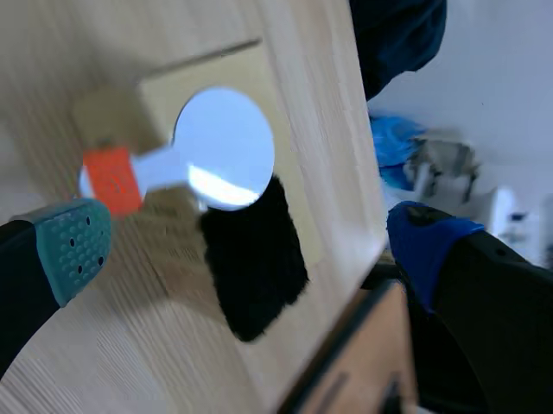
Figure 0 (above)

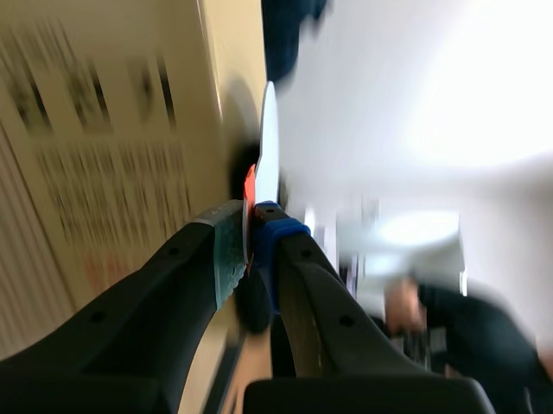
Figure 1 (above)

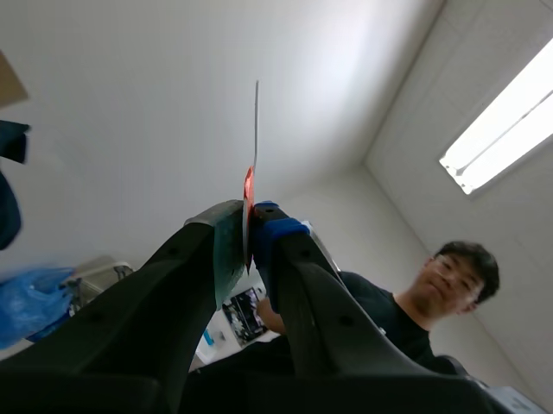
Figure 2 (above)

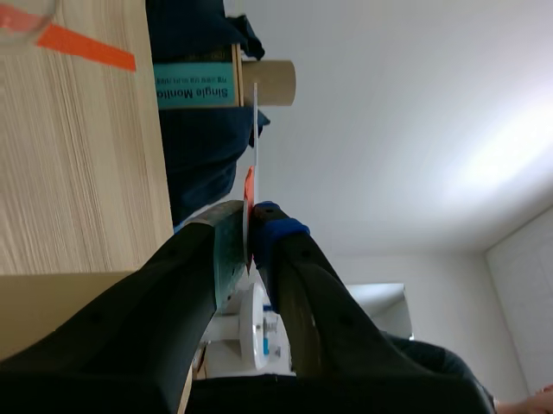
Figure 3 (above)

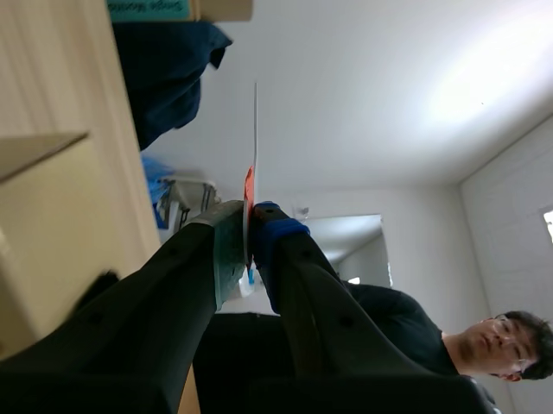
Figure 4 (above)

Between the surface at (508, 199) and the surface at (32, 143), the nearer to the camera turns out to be the surface at (32, 143).
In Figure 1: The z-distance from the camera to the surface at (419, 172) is 2.177 meters.
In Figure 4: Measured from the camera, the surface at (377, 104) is 1.591 meters away.
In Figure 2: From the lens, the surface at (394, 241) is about 2.442 meters away.
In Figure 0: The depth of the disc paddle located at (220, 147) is 0.195 meters.
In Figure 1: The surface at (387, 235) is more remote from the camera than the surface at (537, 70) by 1.396 meters.
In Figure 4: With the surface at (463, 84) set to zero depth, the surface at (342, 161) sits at 0.658 meters.
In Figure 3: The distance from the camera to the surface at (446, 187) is 1.675 meters.
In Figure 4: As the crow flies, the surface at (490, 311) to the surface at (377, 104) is 1.676 meters.
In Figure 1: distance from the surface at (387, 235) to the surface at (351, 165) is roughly 0.830 meters
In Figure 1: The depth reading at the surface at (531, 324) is 2.041 meters.
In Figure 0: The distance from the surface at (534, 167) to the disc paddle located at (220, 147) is 2.421 meters.
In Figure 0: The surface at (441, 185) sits 2.360 meters from the camera.
